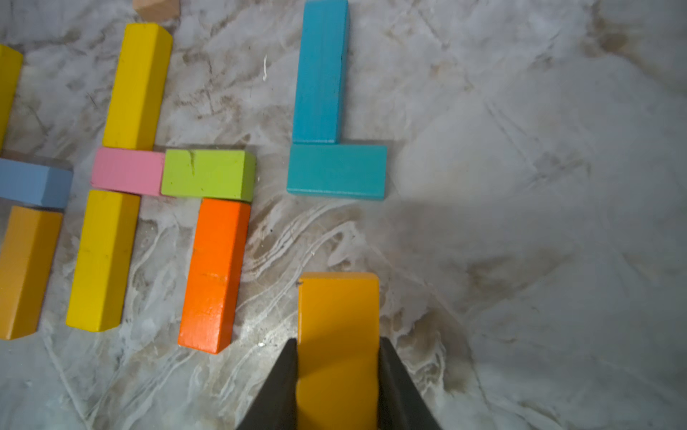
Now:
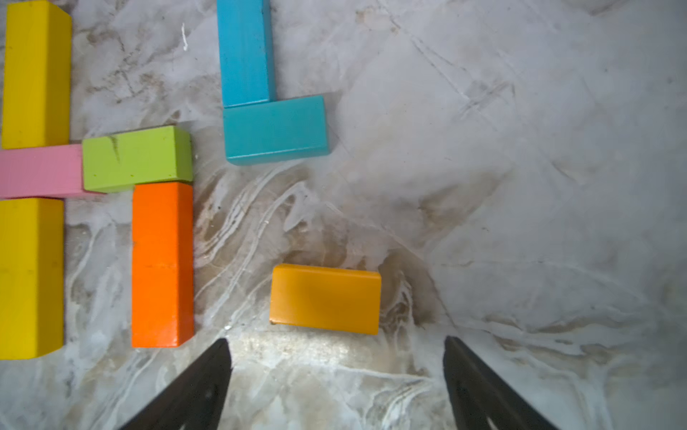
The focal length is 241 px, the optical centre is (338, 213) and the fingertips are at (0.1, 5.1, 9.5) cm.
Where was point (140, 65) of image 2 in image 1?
[223, 88]
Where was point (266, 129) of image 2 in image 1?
[328, 169]
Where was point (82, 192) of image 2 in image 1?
[158, 195]
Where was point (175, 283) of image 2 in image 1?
[223, 295]
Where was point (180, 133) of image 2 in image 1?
[249, 158]
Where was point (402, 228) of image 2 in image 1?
[446, 288]
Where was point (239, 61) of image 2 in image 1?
[313, 101]
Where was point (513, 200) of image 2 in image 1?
[571, 285]
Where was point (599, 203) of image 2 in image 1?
[673, 310]
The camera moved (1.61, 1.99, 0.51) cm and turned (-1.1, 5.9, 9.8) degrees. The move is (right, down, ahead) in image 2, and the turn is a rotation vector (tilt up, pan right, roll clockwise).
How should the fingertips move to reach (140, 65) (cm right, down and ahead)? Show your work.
Match in image 1: (223, 88)
Lens distortion: small
Corrected for the turn = (223, 88) rotated by (1.1, -5.9, -9.8) degrees = (168, 99)
Parallax in y = 99 - 65 = 34 px
Pixels from centre = 99 - 213 = -114 px
Depth = (focal length * move down - pixels from centre * move ahead) / parallax = (241 * 1.99 - (-114) * 0.51) / 34 = (479.59 - (-58.14)) / 34 = 537.73 / 34 = 15.8 cm
Right of the camera ~ -13.0 cm
Down from the camera ~ -9.0 cm
From the fingertips = (right, down, depth) - fingertips = (-13.0, -9.0, 15.8) - (0.1, 5.1, 9.5) = (-13.1, -14.1, 6.3) cm
Is that point where the fingertips would close? no
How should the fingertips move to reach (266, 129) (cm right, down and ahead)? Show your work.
Match in image 1: (328, 169)
Lens distortion: small
Corrected for the turn = (328, 169) rotated by (1.1, -5.9, -9.8) degrees = (295, 168)
Parallax in y = 168 - 129 = 39 px
Pixels from centre = 168 - 213 = -45 px
Depth = (focal length * move down - pixels from centre * move ahead) / parallax = (241 * 1.99 - (-45) * 0.51) / 39 = (479.59 - (-22.95)) / 39 = 502.54 / 39 = 12.9 cm
Right of the camera ~ -3.8 cm
Down from the camera ~ -4.2 cm
From the fingertips = (right, down, depth) - fingertips = (-3.8, -4.2, 12.9) - (0.1, 5.1, 9.5) = (-3.9, -9.3, 3.4) cm
Is that point where the fingertips would close? no
